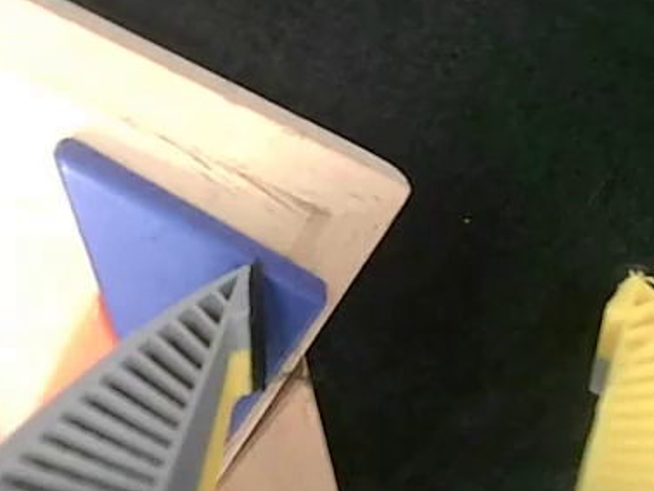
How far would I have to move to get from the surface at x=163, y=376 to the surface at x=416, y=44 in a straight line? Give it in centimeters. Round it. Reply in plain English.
distance from the surface at x=163, y=376 to the surface at x=416, y=44 is roughly 6 cm

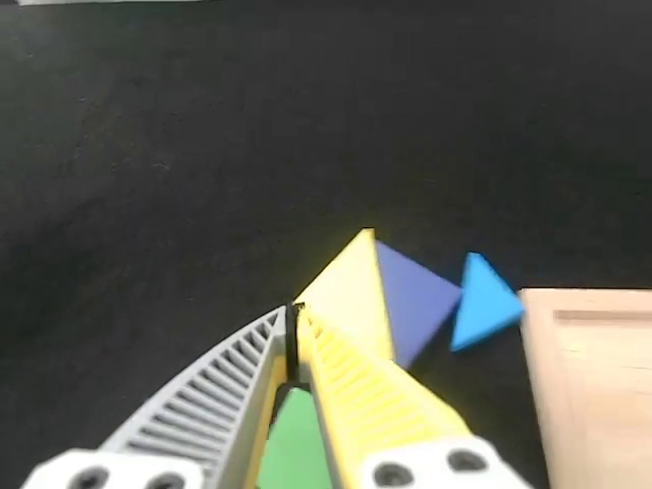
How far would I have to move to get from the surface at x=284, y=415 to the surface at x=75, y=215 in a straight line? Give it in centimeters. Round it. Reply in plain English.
distance from the surface at x=284, y=415 to the surface at x=75, y=215 is roughly 16 cm

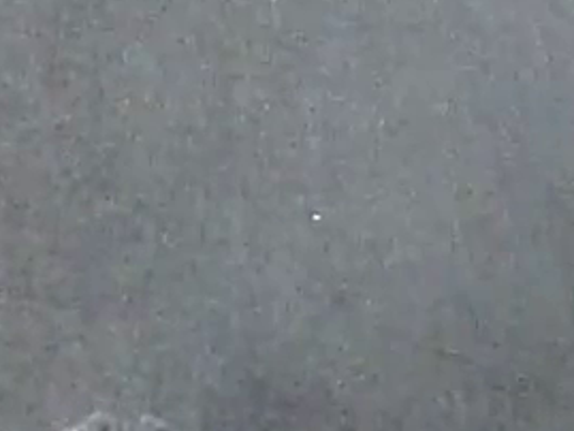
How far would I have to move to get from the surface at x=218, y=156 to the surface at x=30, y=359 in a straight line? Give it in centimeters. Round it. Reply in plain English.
distance from the surface at x=218, y=156 to the surface at x=30, y=359 is roughly 5 cm

